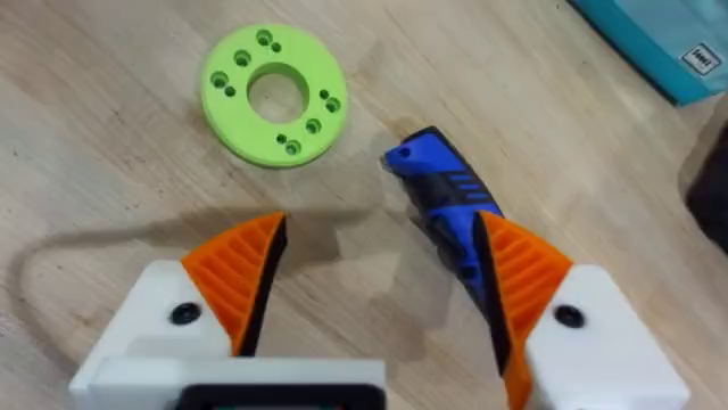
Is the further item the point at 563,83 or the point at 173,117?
the point at 563,83

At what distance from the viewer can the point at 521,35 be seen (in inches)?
13.50

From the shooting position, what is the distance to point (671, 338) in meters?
0.387

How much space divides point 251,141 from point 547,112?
0.804ft

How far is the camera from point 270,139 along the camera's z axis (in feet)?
0.822

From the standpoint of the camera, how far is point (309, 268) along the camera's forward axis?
0.277 metres

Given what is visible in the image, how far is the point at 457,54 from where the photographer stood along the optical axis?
0.322 metres

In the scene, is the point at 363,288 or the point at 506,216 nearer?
the point at 363,288

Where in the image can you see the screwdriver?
(444, 205)

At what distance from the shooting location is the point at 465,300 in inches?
12.42

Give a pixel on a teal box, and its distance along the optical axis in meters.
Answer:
(666, 40), 0.352 meters

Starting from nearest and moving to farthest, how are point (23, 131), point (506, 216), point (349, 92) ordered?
point (23, 131) < point (349, 92) < point (506, 216)

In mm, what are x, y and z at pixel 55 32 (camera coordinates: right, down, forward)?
(-176, -93, 233)

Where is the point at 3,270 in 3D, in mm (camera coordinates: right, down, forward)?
(-194, 38, 221)

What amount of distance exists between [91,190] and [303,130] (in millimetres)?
125

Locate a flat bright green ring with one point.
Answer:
(275, 93)

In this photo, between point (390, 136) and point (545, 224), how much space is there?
15.2 cm

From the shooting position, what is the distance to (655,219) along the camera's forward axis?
387 mm

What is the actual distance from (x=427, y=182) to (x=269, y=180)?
104 millimetres

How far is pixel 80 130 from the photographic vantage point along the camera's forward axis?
0.235 meters
